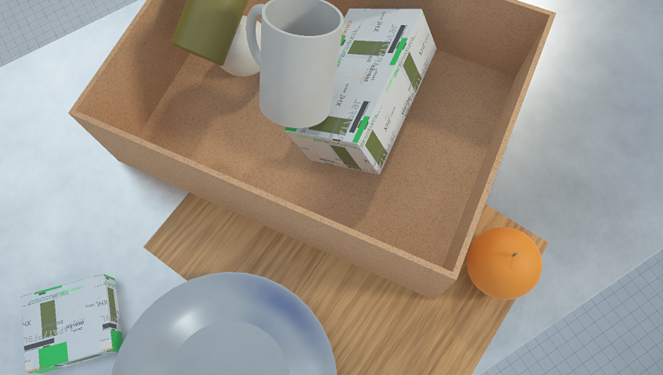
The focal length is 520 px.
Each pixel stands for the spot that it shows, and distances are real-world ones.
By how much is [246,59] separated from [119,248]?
259 mm

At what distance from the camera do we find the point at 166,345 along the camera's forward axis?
539 millimetres

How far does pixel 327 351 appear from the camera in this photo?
0.52m

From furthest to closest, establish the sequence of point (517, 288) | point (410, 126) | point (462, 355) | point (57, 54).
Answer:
1. point (57, 54)
2. point (410, 126)
3. point (462, 355)
4. point (517, 288)

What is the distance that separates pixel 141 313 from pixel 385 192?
29.7cm

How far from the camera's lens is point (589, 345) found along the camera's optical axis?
1265 millimetres

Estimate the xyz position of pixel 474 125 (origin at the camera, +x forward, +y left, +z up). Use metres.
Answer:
(0.621, -0.171, 0.074)

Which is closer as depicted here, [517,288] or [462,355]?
[517,288]

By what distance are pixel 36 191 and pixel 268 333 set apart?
0.33 metres

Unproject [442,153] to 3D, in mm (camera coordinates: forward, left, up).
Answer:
(609, -130, 40)

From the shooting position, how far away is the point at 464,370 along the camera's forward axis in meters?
0.53

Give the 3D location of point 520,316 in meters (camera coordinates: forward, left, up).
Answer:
(0.546, -0.198, -0.136)

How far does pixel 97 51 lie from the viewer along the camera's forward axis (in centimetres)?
67.8

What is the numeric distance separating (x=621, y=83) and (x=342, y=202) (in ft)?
1.23

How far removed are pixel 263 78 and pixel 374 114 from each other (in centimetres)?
11.6

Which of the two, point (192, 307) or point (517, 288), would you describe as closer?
point (517, 288)

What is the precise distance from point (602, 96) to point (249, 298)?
48.1 centimetres

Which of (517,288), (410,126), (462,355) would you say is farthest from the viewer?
(410,126)

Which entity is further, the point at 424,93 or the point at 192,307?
the point at 424,93

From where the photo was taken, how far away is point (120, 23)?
2.270 feet

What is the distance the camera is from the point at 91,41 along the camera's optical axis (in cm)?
68.4

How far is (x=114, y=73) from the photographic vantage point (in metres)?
0.54

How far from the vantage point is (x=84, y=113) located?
1.722 feet
